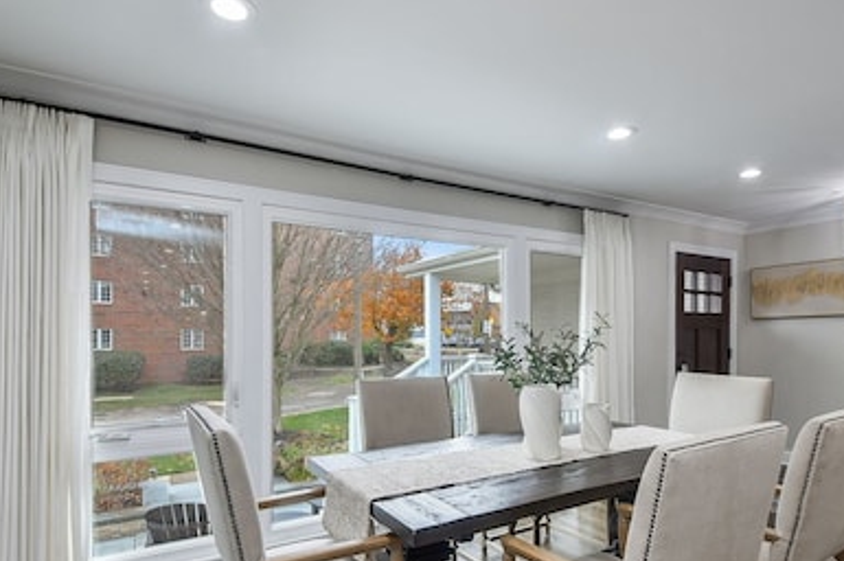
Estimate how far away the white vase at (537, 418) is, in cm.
235.9
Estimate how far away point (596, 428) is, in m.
2.56
